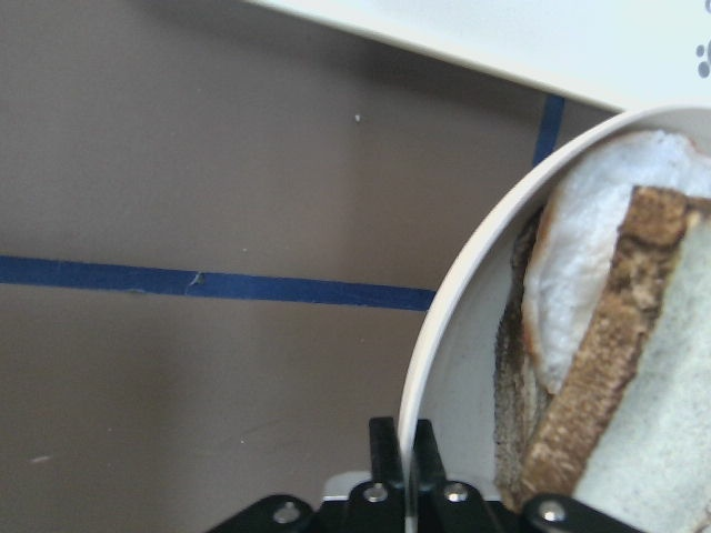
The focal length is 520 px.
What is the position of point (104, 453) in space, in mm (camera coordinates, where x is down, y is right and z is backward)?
(73, -100, -202)

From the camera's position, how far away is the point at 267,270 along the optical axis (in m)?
0.20

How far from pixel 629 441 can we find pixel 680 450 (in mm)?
22

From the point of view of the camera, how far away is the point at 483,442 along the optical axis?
0.576 feet

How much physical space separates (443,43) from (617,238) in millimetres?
103

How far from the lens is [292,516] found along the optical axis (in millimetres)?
104

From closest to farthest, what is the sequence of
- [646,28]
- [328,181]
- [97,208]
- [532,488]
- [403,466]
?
[403,466]
[532,488]
[97,208]
[328,181]
[646,28]

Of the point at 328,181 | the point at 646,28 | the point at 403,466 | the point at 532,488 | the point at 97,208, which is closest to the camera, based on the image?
the point at 403,466

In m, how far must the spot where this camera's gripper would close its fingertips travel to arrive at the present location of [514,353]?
0.05

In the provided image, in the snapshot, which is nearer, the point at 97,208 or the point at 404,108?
the point at 97,208

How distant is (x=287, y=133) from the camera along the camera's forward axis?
194 millimetres

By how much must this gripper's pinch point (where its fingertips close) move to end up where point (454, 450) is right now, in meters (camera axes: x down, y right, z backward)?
(0.003, 0.020, -0.012)

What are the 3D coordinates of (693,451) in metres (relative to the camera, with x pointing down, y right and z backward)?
(0.061, 0.112, -0.171)

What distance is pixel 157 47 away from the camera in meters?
0.17

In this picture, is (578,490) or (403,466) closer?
(403,466)

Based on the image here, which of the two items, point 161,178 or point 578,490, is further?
point 161,178

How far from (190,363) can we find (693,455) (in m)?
0.18

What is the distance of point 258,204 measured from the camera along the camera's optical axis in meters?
0.20

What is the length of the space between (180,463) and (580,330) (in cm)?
16.3

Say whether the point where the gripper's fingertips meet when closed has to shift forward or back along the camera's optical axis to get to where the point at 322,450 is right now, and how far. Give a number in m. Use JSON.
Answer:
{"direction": "forward", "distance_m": 0.068}

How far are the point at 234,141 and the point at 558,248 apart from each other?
11.8 centimetres

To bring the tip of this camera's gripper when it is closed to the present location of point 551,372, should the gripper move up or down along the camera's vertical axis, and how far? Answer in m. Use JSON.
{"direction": "up", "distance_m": 0.026}

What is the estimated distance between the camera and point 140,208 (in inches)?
7.30

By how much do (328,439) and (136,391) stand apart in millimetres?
83

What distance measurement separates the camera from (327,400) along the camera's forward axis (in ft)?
0.73

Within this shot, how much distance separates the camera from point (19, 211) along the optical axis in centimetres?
17.5

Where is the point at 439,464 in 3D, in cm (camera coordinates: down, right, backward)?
(4.9, 2.0, -12.9)
